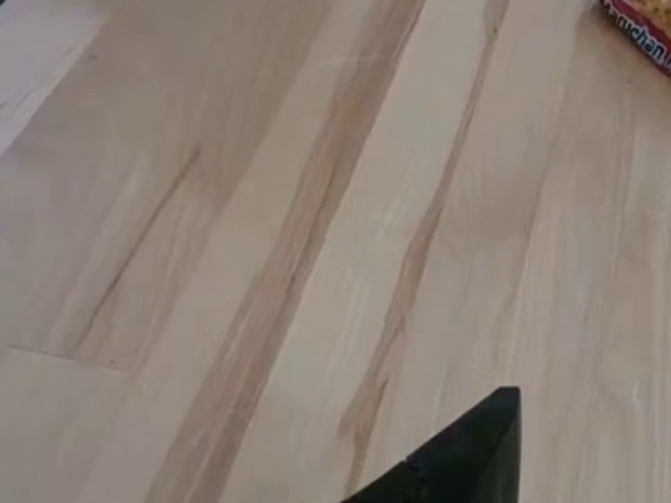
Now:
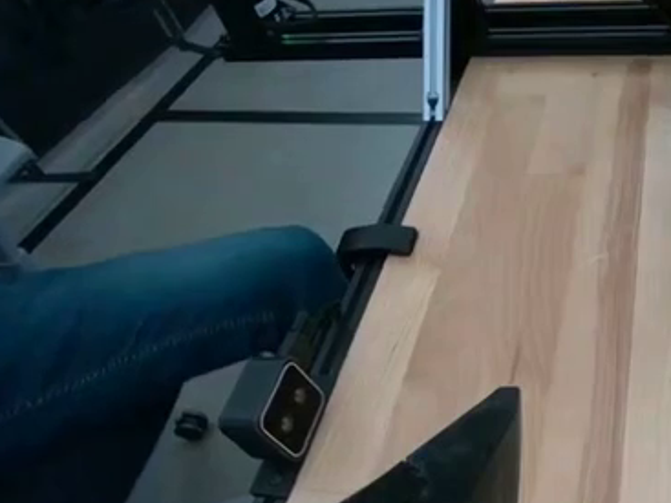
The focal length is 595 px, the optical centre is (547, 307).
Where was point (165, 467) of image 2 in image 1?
out of view
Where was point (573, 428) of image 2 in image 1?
[241, 264]
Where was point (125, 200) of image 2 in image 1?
out of view
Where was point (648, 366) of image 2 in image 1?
[364, 207]
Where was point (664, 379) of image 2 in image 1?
[380, 226]
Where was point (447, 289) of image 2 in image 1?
[115, 46]
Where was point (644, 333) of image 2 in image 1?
[373, 167]
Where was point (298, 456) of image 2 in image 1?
out of view
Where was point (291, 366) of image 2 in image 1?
out of view
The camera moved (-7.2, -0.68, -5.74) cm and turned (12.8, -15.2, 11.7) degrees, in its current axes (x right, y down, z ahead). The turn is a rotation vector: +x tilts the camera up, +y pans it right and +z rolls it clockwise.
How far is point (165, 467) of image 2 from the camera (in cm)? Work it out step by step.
Same point in image 1: out of view, so can't triangulate
Depth by eye ~ 124.8 cm
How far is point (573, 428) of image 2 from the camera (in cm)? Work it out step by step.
Same point in image 1: (241, 264)
Lens distortion: small
With the camera's turn undone = (241, 264) rotated by (-12.8, 15.2, -11.7) degrees = (427, 439)
Parallax in x = 427 - 573 = -146 px
Pixels from centre = 427 - 547 = -120 px
Depth = (focal length * move right - pixels from centre * move ahead) / parallax = (595 * (-7.2) - (-120) * (-5.74)) / (-146) = (-4284 - 688.8) / (-146) = -4972.8 / (-146) = 34.1 cm
